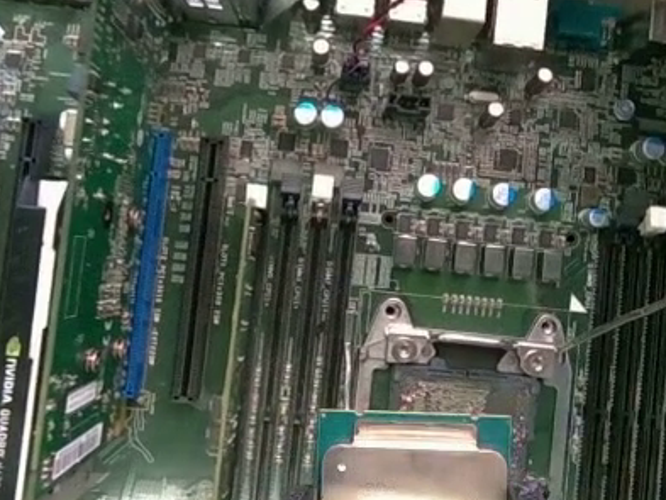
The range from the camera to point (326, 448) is six inches.
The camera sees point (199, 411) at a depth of nine inches.
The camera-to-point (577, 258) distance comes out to nine inches.
